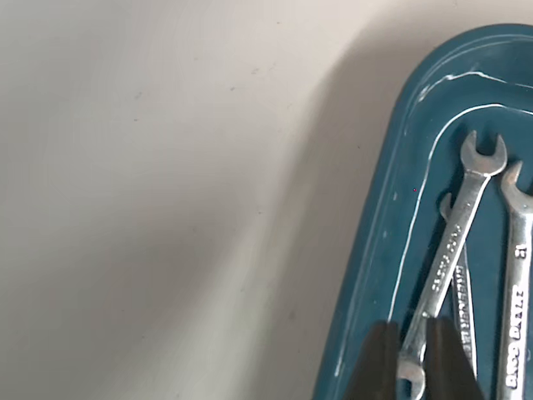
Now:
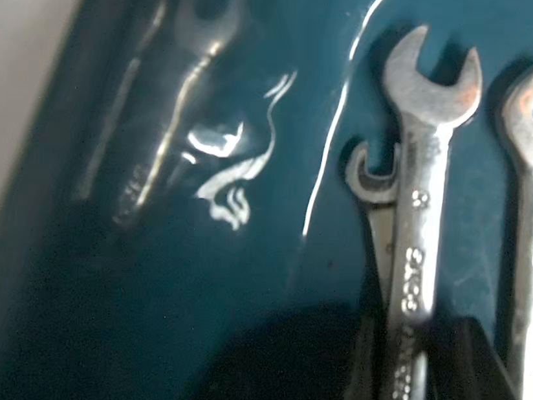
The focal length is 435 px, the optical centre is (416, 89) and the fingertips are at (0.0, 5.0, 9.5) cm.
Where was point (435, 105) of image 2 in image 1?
[482, 166]
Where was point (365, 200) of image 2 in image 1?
[444, 217]
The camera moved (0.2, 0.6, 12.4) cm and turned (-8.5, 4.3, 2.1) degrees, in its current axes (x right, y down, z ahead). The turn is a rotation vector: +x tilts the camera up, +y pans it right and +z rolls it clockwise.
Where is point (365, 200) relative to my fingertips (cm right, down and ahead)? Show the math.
In image 1: (444, 217)
Lens distortion: small, but non-square pixels can throw off triangulation
Depth by eye ≈ 9.8 cm
Right of the camera ≈ -1.1 cm
Down from the camera ≈ 2.3 cm
From the fingertips = (right, down, depth) - fingertips = (-1.1, 2.3, 9.8) - (0.0, 5.0, 9.5) = (-1.1, -2.7, 0.3) cm
Between the fingers? no
